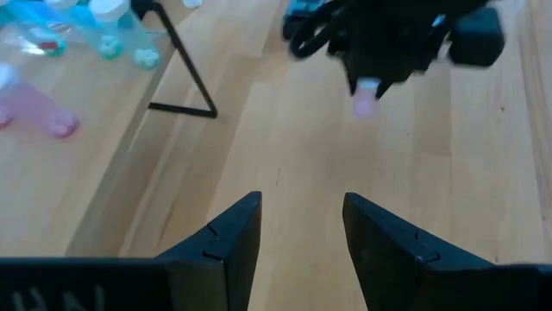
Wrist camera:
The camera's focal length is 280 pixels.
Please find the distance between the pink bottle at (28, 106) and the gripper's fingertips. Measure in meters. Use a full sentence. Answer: The gap between the jaw tips and the pink bottle at (28, 106) is about 0.220 metres.
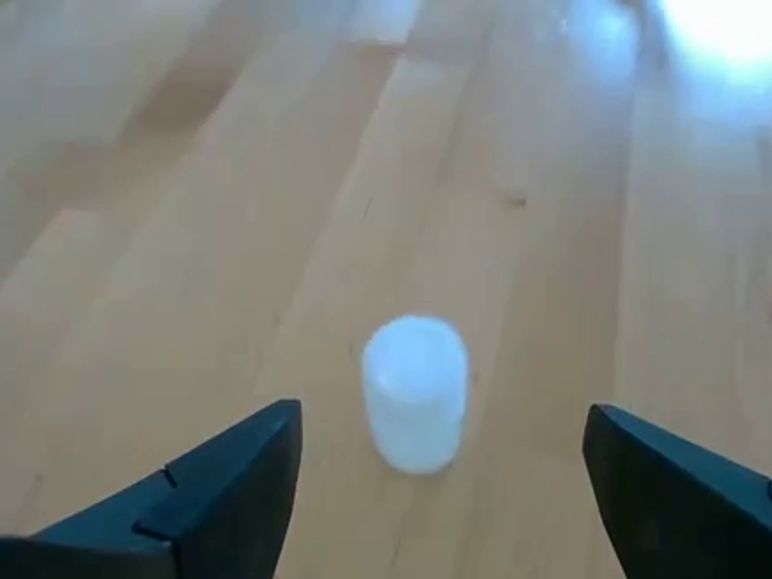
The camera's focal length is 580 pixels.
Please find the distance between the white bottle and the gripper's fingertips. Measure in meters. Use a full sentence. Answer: The gap between the jaw tips and the white bottle is about 0.063 metres.
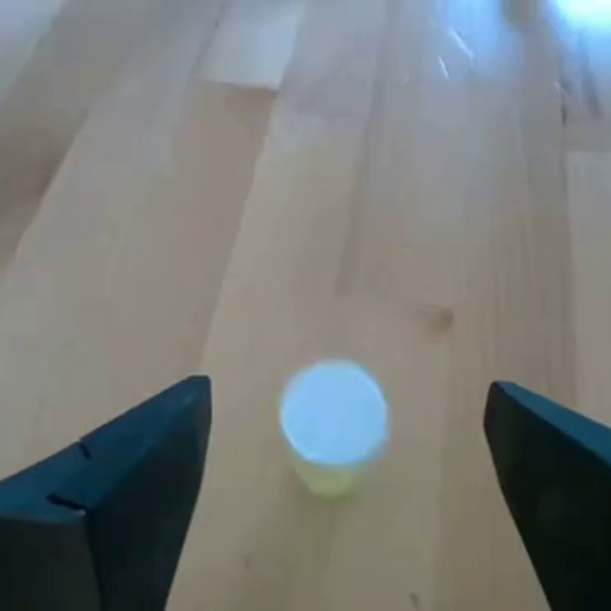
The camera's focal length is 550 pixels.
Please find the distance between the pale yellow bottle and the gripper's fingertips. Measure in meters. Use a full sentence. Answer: The gap between the jaw tips and the pale yellow bottle is about 0.030 metres.
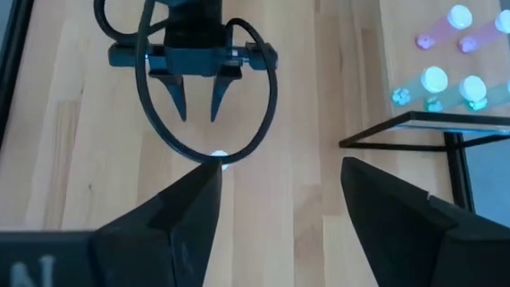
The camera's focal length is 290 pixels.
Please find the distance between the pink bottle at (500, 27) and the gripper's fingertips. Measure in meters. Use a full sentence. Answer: The gap between the jaw tips and the pink bottle at (500, 27) is about 0.390 metres.
